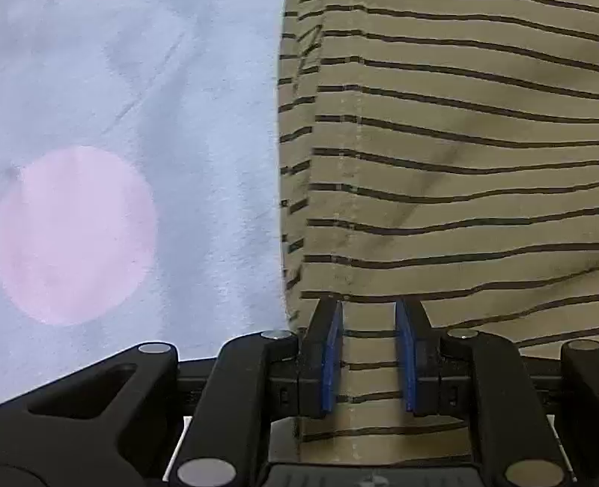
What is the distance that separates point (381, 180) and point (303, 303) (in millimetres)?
46

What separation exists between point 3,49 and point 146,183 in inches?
4.46

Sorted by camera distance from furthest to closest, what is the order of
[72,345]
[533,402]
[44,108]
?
[44,108] → [72,345] → [533,402]

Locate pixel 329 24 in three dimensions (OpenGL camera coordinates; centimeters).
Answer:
(1.0, 7.7, -18.7)

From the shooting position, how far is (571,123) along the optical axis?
0.177 m

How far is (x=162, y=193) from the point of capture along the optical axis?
0.202 meters

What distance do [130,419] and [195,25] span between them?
7.41 inches

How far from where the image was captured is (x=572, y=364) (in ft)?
0.276

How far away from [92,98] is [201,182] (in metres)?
0.065

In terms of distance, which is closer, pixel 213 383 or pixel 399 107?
pixel 213 383

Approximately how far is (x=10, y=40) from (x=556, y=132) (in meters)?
0.244

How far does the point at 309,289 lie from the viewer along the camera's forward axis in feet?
0.566

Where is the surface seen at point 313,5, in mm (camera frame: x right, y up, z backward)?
(4, 92, -204)

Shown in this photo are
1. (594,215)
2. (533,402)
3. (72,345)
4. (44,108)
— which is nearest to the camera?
(533,402)

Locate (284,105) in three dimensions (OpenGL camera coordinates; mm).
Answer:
(-6, 49, -194)

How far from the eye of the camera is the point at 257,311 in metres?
0.186

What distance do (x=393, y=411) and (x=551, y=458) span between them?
0.093m

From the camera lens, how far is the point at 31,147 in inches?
8.39

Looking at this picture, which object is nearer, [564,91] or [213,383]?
[213,383]

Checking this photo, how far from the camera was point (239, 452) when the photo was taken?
0.227 feet

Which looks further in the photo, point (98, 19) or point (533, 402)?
point (98, 19)

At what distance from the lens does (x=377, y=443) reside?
0.151 m

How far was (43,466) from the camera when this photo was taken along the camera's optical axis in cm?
6.4
